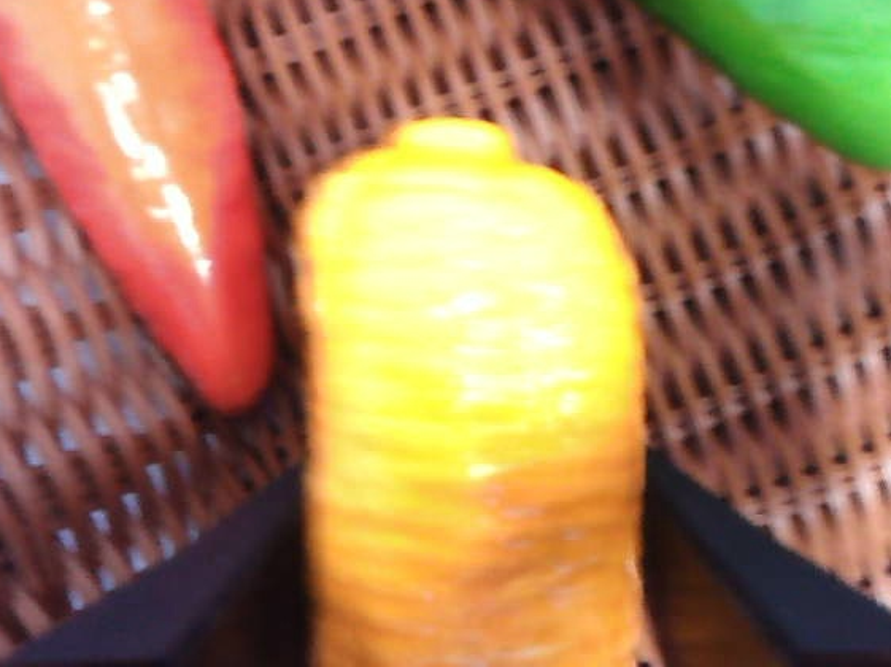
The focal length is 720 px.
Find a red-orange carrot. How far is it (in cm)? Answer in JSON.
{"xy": [138, 143], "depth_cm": 10.9}
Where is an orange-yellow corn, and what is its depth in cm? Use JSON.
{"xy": [470, 413], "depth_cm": 7.8}
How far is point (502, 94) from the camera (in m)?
0.132
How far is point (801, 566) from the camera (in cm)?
8.1
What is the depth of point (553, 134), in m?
0.131
